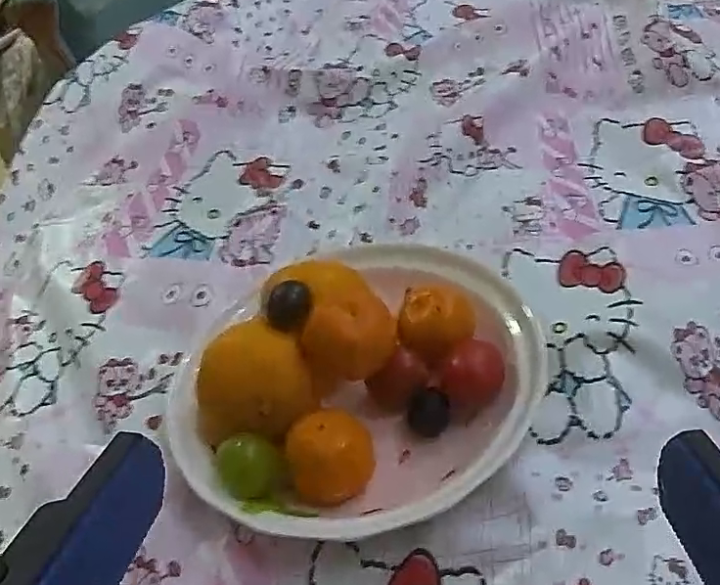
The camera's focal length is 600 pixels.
**Give a pixel on a white plate, and its distance along the optical axis in cm. It may not be in the frame, in which case answer "skip".**
(523, 389), 27 centimeters

**I'm trying to tell which is farther from the camera, the spot at pixel (138, 237) or the spot at pixel (172, 532).**
the spot at pixel (138, 237)

**Let me know whether the spot at pixel (460, 132) is farther from the camera than 100 centimeters.**
no

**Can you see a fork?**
no

